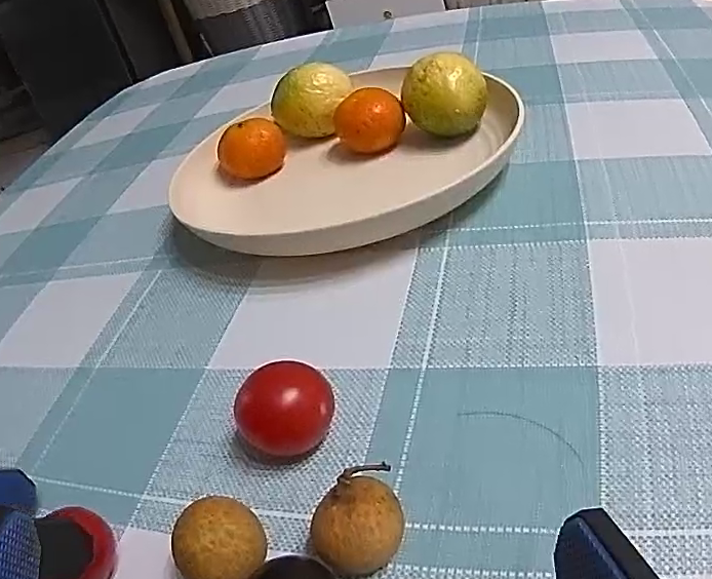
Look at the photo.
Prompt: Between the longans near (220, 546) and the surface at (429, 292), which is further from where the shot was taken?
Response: the surface at (429, 292)

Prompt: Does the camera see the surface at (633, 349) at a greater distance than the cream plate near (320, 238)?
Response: no

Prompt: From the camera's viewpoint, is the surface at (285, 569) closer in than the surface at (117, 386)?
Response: yes

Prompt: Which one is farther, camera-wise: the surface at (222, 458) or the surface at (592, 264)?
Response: the surface at (592, 264)

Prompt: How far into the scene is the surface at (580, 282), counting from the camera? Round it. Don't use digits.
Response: twenty-four centimetres

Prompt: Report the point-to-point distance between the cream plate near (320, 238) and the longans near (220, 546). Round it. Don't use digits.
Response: fifteen centimetres

